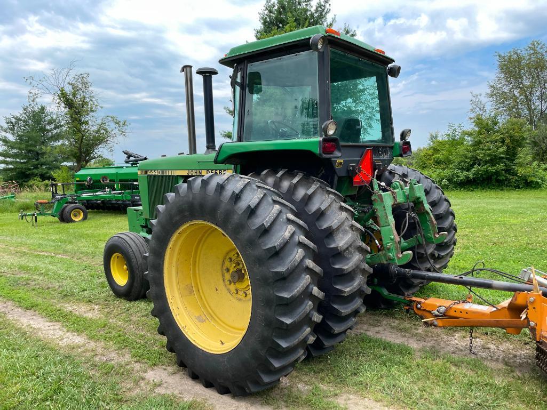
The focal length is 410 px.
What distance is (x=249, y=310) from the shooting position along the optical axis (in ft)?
9.83

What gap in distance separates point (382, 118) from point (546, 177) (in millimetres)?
17521

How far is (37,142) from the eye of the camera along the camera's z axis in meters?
29.6

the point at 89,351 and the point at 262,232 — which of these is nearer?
the point at 262,232

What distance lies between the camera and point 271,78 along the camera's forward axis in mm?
3369

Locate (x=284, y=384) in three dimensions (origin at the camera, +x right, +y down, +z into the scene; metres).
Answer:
(0.08, 1.22, 2.76)

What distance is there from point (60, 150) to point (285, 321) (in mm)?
21431

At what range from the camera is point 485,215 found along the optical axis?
10.2 m

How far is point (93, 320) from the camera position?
4.00m

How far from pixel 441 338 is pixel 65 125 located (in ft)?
66.3

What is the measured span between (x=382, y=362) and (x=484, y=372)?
67 centimetres

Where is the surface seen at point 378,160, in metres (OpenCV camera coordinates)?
(0.96, -0.41, 3.72)

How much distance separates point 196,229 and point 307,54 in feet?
5.19

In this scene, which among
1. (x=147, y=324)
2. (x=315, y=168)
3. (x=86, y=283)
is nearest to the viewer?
(x=315, y=168)

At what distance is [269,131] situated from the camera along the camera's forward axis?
11.1ft

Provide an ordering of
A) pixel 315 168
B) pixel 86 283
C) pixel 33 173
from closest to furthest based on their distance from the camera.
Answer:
pixel 315 168, pixel 86 283, pixel 33 173

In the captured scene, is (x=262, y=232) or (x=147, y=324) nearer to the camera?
(x=262, y=232)

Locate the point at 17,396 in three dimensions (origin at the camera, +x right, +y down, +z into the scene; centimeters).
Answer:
(-167, 125, 265)

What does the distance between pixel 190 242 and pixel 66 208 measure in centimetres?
1050

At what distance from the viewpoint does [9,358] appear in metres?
3.16

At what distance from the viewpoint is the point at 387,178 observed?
423 centimetres

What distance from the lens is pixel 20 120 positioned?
3011cm
